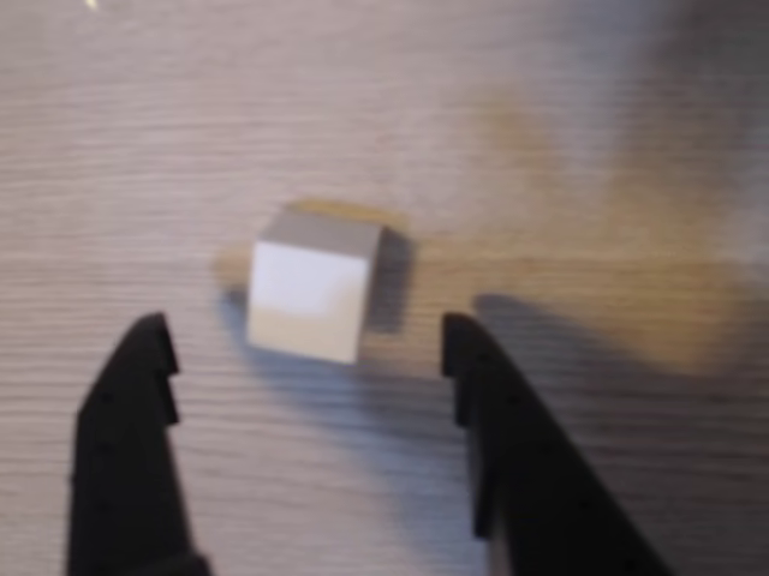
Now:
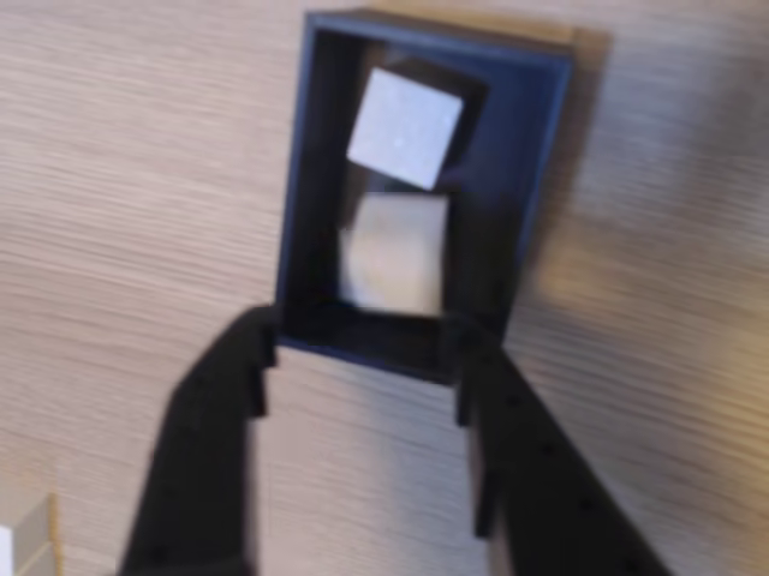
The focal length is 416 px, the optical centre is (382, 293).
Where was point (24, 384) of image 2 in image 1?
out of view
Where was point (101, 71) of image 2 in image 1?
out of view
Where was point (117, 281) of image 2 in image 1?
out of view
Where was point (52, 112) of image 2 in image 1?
out of view
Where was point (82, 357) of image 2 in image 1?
out of view
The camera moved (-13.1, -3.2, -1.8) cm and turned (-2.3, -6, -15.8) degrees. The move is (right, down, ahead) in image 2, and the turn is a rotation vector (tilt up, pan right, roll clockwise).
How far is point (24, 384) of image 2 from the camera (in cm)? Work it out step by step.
Match in image 1: out of view, so can't triangulate
Estimated depth ≈ 16.5 cm
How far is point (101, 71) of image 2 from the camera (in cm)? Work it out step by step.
Match in image 1: out of view, so can't triangulate
Estimated depth ≈ 12.4 cm
